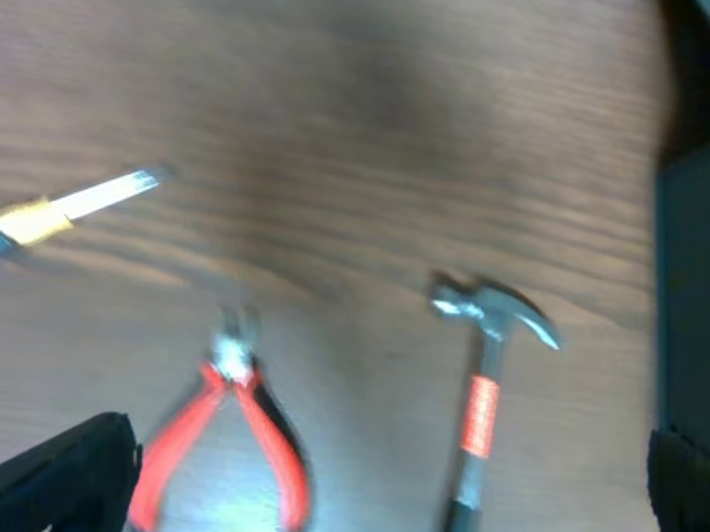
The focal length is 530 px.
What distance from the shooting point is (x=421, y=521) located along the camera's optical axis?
10.03 inches

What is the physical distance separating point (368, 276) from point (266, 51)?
0.427 feet

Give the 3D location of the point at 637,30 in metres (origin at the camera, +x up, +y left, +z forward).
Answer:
(0.141, -0.169, 0.302)

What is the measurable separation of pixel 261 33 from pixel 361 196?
0.102m

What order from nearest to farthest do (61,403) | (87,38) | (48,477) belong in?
(48,477) < (61,403) < (87,38)

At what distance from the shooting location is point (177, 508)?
0.812 ft

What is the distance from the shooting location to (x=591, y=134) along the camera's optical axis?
0.290 metres

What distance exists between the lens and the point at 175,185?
26.8 cm

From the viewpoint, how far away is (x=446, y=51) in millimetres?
290

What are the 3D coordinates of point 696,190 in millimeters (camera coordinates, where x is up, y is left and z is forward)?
(38, -172, 253)

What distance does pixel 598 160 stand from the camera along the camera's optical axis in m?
0.289

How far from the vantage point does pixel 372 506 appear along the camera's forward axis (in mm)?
254

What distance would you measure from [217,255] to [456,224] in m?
0.122

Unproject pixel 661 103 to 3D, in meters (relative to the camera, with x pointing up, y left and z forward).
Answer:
(0.096, -0.181, 0.297)

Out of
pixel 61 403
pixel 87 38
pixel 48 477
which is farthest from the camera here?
pixel 87 38

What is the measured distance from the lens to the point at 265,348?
0.855ft

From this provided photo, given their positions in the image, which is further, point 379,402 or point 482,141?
point 482,141

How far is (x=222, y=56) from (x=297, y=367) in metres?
0.165

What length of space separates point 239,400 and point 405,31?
0.213 metres

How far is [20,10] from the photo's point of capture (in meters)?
0.274

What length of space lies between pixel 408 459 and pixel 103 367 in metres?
0.150

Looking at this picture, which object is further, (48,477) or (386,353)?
(386,353)
